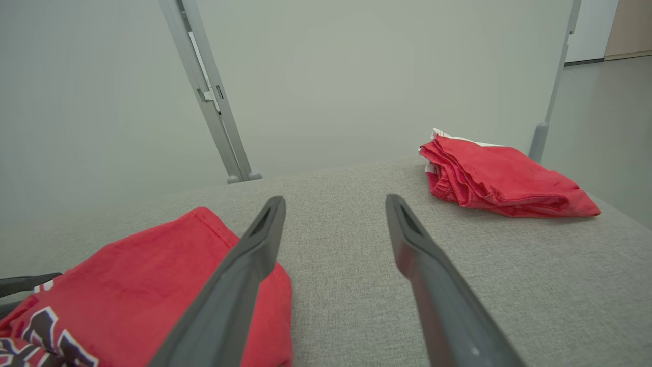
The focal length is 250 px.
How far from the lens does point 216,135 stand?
0.722 meters

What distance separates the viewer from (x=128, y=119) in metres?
0.675

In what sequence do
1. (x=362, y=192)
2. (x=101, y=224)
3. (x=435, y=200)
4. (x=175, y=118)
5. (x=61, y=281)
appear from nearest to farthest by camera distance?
1. (x=61, y=281)
2. (x=435, y=200)
3. (x=362, y=192)
4. (x=101, y=224)
5. (x=175, y=118)

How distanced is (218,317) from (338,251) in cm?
20.6

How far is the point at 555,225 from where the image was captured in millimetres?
250

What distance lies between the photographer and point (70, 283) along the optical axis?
19.3 cm

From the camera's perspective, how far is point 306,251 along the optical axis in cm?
26.4

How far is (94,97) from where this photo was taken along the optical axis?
640 mm

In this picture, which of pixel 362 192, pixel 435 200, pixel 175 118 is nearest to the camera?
pixel 435 200

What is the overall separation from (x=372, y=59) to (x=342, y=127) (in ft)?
0.640

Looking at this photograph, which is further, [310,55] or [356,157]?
[356,157]

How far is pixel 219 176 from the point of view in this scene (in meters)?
0.781

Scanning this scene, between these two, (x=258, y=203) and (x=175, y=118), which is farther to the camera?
(x=175, y=118)

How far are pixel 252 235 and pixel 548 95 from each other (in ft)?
3.319

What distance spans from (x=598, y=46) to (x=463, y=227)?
3609 millimetres

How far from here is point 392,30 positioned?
632 millimetres

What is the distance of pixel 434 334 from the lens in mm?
65

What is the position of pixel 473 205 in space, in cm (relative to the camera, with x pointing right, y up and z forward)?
(15.8, -2.6, 26.6)

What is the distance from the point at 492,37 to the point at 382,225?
0.693 m

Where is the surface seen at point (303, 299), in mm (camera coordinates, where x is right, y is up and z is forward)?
(-19, -101, 215)

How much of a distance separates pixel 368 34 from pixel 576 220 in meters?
0.581

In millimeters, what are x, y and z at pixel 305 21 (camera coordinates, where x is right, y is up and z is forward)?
(-49, 389, 605)
